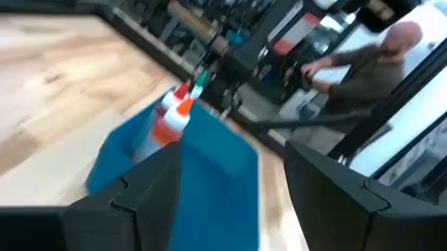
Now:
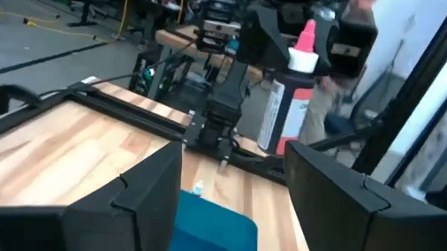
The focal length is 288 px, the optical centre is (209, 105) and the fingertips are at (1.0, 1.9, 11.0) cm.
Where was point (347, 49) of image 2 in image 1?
[384, 8]
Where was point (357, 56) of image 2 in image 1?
[387, 19]
